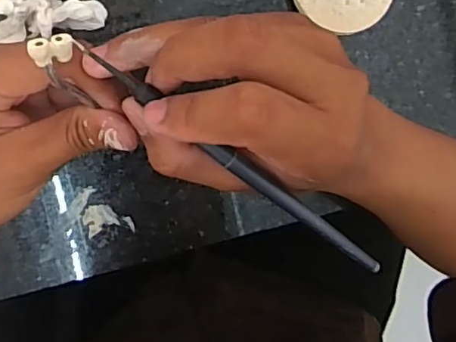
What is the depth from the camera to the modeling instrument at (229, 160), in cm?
22.4
